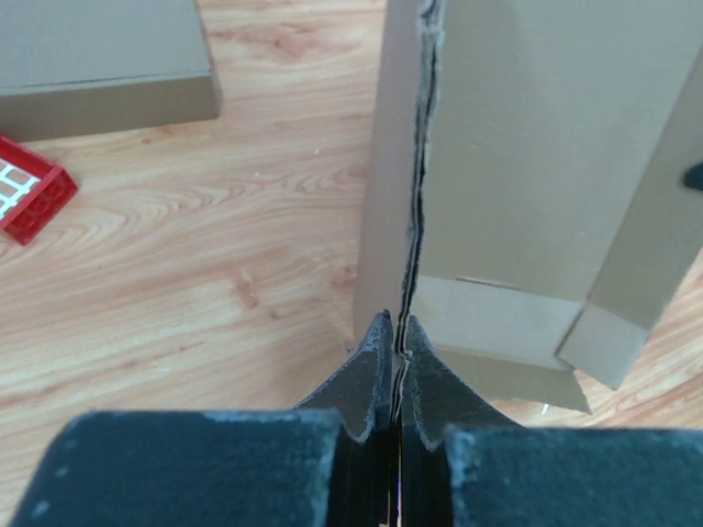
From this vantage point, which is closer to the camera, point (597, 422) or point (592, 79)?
point (592, 79)

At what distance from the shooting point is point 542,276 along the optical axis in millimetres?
374

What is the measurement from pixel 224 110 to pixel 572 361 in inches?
16.06

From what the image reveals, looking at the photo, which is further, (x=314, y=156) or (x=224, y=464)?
(x=314, y=156)

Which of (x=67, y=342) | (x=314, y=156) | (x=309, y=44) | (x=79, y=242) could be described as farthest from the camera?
(x=309, y=44)

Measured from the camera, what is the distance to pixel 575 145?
0.314 metres

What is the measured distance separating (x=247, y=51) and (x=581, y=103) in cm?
35.9

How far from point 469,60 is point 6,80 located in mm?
352

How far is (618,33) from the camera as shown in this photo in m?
0.275

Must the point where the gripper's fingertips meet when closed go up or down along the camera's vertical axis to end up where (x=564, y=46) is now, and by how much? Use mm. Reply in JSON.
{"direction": "up", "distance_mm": 155}

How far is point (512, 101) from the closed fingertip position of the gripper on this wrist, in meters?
0.223

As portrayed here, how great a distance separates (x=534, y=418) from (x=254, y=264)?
289 mm

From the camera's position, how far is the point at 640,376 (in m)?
0.446

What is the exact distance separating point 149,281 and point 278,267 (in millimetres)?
105

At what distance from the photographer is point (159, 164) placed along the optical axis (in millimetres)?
452

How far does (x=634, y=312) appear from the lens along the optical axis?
0.361 metres

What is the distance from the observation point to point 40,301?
1.293 feet

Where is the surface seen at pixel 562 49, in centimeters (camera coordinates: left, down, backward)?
(-13.2, -13.4, -28.4)

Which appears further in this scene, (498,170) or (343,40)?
(343,40)

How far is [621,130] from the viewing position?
12.00 inches

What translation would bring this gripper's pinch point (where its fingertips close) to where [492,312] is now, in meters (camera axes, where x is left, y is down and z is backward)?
(-0.107, 0.023, -0.250)

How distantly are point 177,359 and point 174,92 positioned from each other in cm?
22.9

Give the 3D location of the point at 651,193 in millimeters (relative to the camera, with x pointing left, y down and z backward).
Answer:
(-218, -51, -322)

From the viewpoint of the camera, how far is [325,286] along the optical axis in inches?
17.04

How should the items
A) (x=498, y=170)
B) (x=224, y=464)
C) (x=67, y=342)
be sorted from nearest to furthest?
(x=224, y=464)
(x=498, y=170)
(x=67, y=342)

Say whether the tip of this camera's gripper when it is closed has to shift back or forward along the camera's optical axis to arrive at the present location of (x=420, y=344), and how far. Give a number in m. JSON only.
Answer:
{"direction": "back", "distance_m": 0.036}

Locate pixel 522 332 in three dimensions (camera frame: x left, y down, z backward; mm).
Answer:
(-151, 61, -406)
